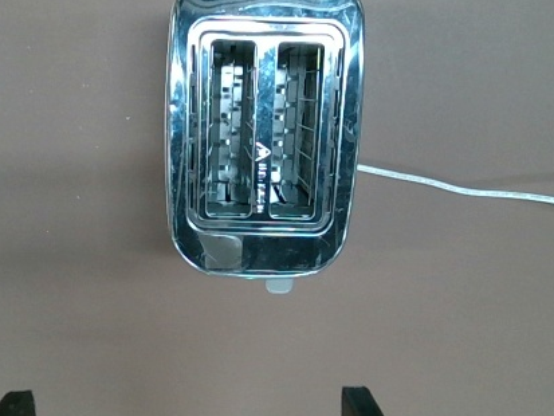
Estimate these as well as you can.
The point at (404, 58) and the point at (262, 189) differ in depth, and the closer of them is the point at (262, 189).
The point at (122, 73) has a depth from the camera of 55.8cm.
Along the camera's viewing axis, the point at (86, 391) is 63.7cm out.
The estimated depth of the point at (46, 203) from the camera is 57.9cm.
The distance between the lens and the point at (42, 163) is 56.8cm.
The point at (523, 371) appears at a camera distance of 68.8cm.
